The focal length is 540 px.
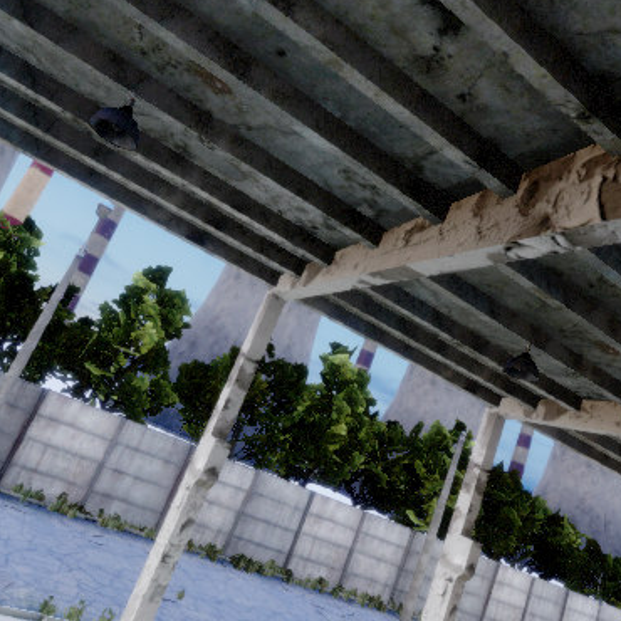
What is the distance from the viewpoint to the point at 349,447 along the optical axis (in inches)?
1102

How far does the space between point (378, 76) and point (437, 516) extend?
24526 mm

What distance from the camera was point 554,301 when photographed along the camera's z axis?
263 inches

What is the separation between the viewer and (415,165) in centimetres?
564

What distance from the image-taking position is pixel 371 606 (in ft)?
80.2

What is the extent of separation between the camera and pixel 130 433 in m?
21.3

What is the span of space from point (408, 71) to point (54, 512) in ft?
65.8

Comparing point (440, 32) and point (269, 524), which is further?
point (269, 524)

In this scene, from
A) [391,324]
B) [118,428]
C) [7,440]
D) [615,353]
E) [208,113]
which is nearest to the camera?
[208,113]

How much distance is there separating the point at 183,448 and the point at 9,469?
6195 mm

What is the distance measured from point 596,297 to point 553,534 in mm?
35841

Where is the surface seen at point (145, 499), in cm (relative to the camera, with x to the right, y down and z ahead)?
(-648, 740, 2145)

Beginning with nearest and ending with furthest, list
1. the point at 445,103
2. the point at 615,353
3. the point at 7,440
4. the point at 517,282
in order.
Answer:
1. the point at 445,103
2. the point at 517,282
3. the point at 615,353
4. the point at 7,440

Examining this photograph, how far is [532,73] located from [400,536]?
26276 millimetres

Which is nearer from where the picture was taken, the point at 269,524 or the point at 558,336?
the point at 558,336

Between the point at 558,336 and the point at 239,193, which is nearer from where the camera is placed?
the point at 239,193

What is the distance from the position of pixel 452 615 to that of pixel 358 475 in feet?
70.7

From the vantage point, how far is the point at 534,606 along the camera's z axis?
1188 inches

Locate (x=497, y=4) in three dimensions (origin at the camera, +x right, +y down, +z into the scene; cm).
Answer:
(125, -204, 351)

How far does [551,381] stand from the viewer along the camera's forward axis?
1008cm

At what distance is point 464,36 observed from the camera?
158 inches

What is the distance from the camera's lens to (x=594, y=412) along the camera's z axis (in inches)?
398

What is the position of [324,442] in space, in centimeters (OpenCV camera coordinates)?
(73, 642, 2651)
